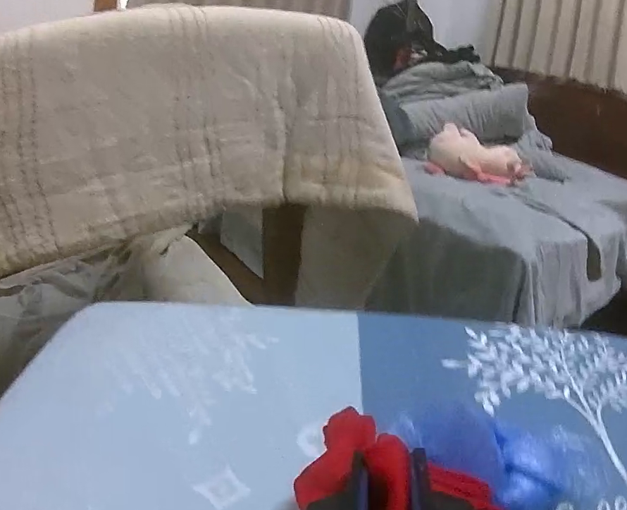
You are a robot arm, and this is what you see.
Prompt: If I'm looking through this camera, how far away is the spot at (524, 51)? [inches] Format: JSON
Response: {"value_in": 100.6}

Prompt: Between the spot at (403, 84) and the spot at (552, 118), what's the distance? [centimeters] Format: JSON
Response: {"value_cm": 142.6}

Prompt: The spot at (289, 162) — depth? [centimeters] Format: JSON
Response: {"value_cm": 58.7}

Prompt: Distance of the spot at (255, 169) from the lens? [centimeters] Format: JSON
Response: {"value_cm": 55.7}

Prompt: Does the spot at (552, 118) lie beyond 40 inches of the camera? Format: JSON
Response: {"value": true}

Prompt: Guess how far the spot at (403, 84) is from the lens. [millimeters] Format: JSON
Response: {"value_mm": 1732}

